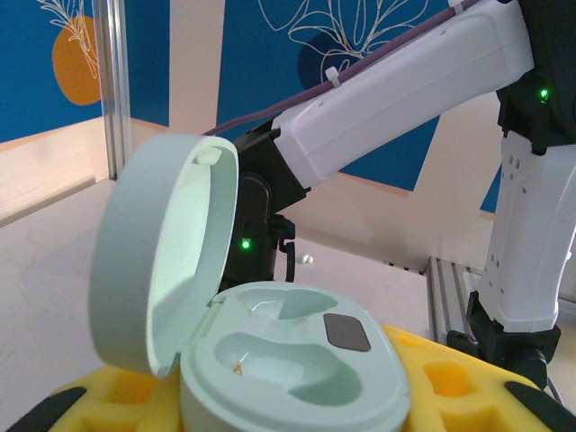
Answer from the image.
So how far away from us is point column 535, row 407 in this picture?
61 mm.

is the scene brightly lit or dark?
fairly brightly lit

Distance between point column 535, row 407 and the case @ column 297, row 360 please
44 mm.

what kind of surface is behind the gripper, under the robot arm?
a plain whitish tabletop

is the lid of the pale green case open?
yes, it's open

